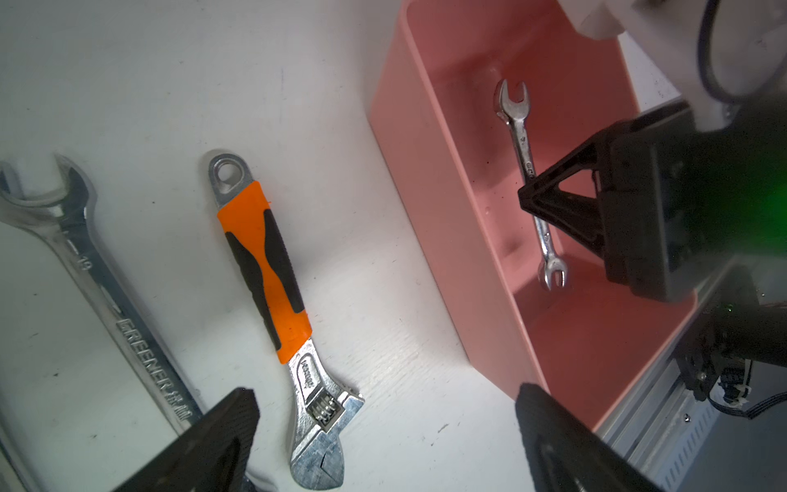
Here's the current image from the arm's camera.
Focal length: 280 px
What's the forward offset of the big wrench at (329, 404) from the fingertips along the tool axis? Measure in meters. 0.049
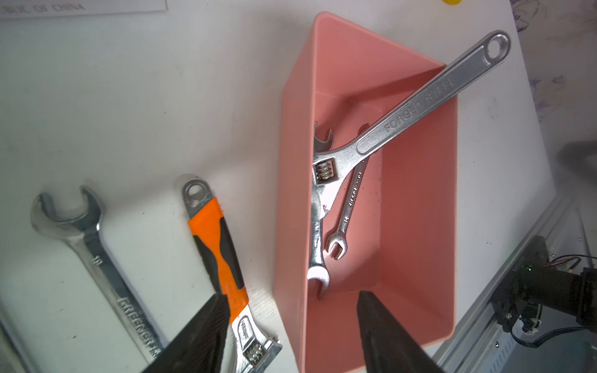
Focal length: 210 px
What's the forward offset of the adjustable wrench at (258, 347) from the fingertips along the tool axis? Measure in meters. 0.046
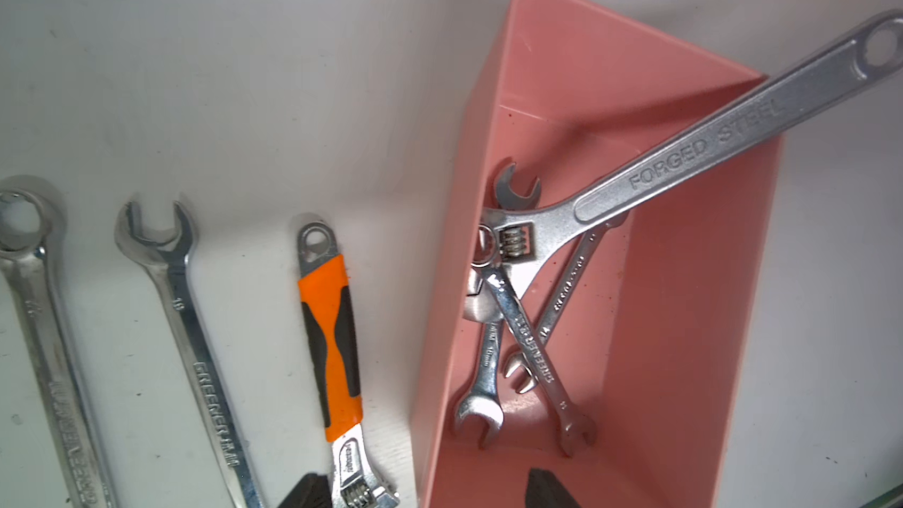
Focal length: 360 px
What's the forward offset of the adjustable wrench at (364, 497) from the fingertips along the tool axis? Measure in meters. 0.079
